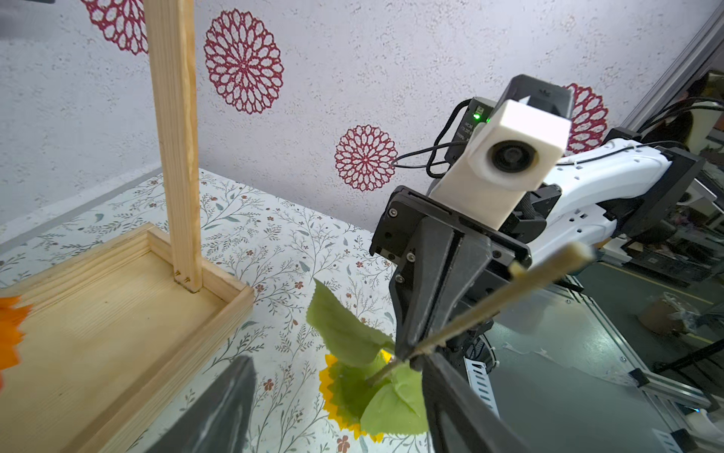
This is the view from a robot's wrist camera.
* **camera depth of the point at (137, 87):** 22.7 inches
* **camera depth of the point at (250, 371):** 3.6 inches
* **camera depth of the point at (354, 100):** 24.2 inches
